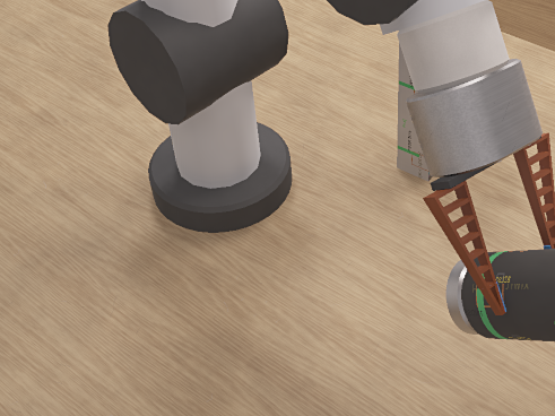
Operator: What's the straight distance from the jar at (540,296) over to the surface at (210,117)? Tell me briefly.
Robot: My estimate is 351 mm.
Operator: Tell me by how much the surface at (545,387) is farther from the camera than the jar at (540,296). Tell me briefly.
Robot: Something like 133 mm.
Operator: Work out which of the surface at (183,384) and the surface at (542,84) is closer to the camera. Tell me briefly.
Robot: It looks like the surface at (183,384) is nearer.
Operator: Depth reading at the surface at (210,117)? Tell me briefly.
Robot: It's roughly 815 mm from the lens.
